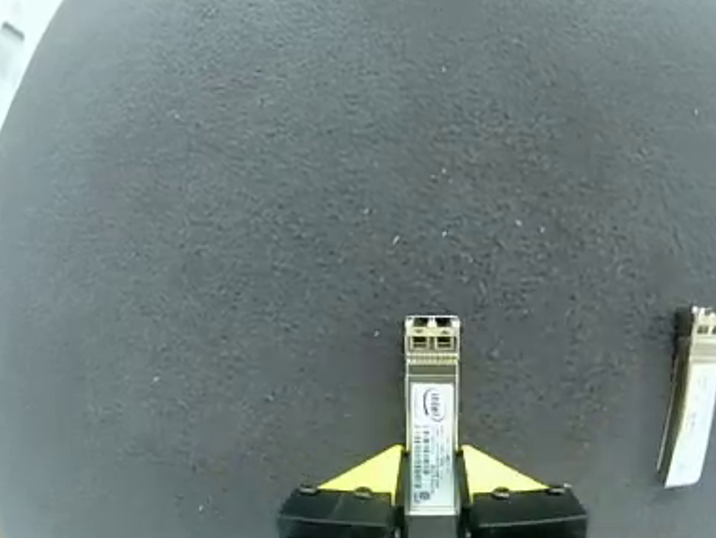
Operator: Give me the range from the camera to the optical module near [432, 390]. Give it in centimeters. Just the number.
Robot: 9.8
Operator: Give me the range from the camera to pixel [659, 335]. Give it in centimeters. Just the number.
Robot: 9.2
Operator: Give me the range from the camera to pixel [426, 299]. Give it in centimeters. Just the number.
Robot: 10.7
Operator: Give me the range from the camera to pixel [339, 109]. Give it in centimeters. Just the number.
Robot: 12.0
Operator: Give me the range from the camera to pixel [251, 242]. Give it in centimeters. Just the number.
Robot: 12.0
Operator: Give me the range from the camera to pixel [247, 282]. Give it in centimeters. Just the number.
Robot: 11.8
